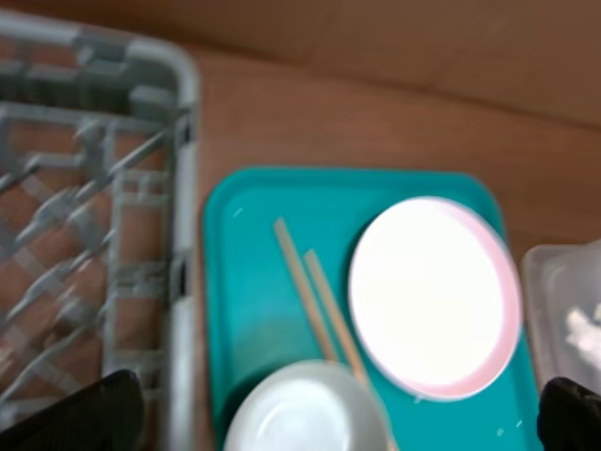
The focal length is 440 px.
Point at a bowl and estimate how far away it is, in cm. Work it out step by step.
Pixel: (432, 274)
Opposite edges: (435, 198), (435, 399)
Size in the image = 399 - 198 = 201 px
Actual size ≈ 18.7 cm
Depth = focal length × actual size / size in the image = 440 × 18.7 / 201 = 40.9 cm
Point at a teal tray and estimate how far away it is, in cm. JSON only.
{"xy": [468, 439], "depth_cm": 39.6}
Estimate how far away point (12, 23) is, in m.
0.246
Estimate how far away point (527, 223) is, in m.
0.498
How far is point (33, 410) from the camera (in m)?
0.278
